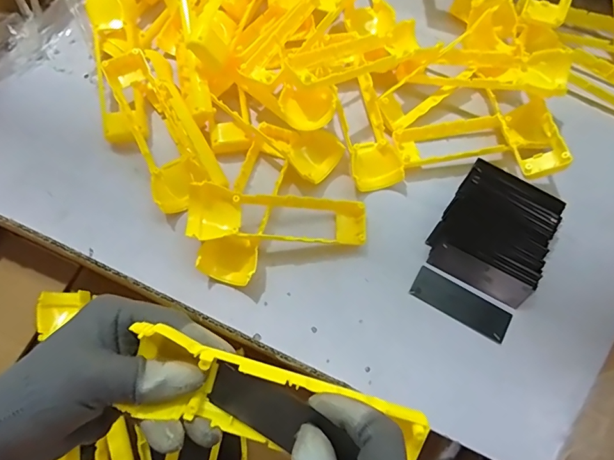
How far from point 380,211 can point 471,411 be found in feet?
0.648

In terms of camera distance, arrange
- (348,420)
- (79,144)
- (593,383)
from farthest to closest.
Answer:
1. (79,144)
2. (593,383)
3. (348,420)

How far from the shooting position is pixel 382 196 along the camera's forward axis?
1.391 ft

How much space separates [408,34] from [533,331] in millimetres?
326

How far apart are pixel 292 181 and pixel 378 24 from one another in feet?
0.646

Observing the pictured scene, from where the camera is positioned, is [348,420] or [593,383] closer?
[348,420]

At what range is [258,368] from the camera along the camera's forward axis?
22.0 cm

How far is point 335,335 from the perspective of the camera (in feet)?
1.244

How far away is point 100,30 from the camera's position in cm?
43.4

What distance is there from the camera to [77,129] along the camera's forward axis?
443 mm

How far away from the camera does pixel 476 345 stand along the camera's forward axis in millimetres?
379

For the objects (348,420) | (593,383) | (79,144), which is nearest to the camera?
(348,420)

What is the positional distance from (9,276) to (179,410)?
0.296 meters

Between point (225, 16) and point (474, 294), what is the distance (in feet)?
1.293

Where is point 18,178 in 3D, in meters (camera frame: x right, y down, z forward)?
(-0.294, -0.052, 0.425)

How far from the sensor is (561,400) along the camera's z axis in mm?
369

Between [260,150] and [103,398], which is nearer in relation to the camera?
[103,398]

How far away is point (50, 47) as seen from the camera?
1.542 feet

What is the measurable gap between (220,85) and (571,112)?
391 millimetres

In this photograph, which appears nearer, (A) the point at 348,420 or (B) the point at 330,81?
(A) the point at 348,420

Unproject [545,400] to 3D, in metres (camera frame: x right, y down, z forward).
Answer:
(0.211, 0.151, 0.369)

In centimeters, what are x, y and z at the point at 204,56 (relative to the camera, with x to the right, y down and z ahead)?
(-9.7, -16.5, 39.5)

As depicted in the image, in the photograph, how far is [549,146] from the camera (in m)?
0.410
